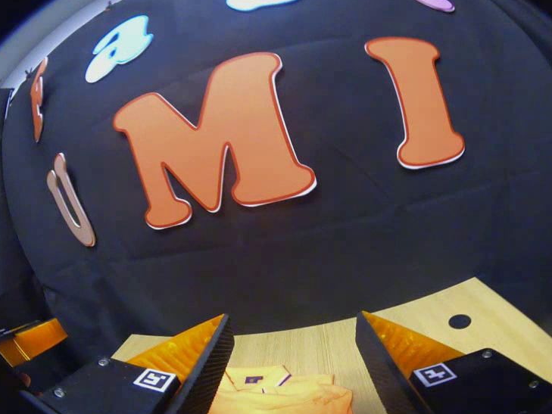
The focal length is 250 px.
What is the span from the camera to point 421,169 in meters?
0.361

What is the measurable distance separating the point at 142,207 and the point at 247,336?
0.480 meters

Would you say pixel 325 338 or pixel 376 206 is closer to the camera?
pixel 376 206

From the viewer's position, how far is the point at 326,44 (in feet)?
1.017

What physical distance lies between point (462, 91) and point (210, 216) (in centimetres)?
54.6

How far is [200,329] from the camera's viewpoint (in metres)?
0.119

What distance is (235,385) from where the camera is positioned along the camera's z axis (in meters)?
0.405

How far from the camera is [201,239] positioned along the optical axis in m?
0.436

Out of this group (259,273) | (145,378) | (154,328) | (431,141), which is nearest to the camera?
(145,378)

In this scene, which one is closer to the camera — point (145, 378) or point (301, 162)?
point (145, 378)

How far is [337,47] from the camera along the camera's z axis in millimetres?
310

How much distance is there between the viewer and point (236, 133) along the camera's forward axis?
0.369 metres

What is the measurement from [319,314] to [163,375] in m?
0.482

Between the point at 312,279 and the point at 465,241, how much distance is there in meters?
0.344

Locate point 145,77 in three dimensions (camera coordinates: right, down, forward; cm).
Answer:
(-24.8, -27.8, 34.5)

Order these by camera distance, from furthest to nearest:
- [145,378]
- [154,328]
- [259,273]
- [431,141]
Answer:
[154,328], [259,273], [431,141], [145,378]

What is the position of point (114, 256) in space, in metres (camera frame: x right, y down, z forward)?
(-0.384, 0.128, 0.471)

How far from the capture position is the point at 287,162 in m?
0.377

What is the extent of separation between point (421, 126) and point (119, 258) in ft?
2.264

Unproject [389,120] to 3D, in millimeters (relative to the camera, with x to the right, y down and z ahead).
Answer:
(182, -162, 341)

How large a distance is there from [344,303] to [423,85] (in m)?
0.511

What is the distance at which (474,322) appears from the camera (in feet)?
1.167
